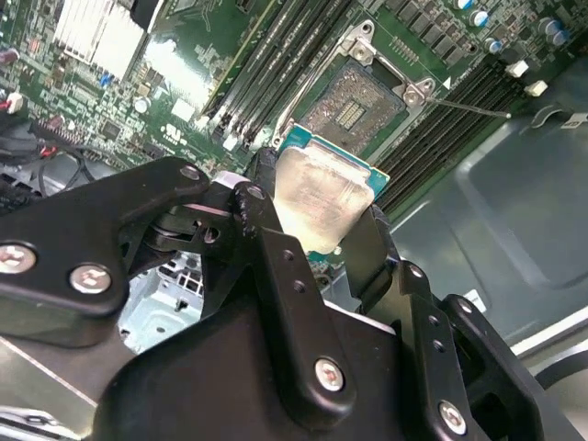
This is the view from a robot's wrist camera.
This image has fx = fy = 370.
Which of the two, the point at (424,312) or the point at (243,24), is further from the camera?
Comparing how far the point at (424,312) and the point at (243,24) are from the camera, the farther is the point at (243,24).
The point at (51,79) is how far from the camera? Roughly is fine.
The camera depth at the point at (51,79) is 10 inches.
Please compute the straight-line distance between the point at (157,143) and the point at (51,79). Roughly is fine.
The 3D distance between the point at (157,143) and the point at (51,79) comes to 3 inches.
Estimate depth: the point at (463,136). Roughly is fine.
The point at (463,136) has a depth from the camera of 10 inches.
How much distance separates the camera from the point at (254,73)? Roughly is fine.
Relative to the camera, the point at (254,73) sits at a depth of 9 inches.
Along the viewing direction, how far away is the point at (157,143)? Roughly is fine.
As far as I can tell, the point at (157,143) is 11 inches from the camera.
